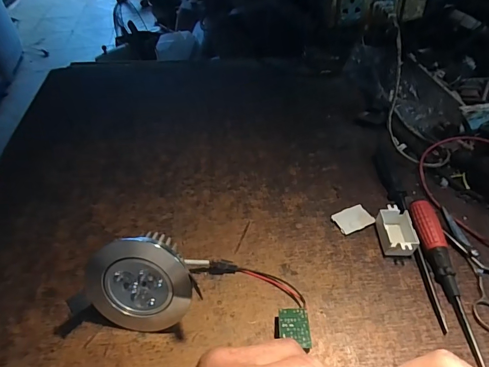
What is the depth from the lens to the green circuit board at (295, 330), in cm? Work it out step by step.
Opposite edges: (302, 308), (302, 348)
True size parallel to the image plane ≈ 3.2 cm
Size in pixels = 348 - 308 = 40 px
Focal length ≈ 360 px
Depth = focal length · true size / size in pixels = 360 · 3.2 / 40 = 28.8 cm
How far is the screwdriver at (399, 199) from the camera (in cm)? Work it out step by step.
Opposite edges: (378, 145), (444, 334)
True size parallel to the image plane ≈ 20.2 cm
Size in pixels = √((444 - 378)² + (334 - 145)²) = 200 px
Depth = focal length · true size / size in pixels = 360 · 20.2 / 200 = 36.4 cm
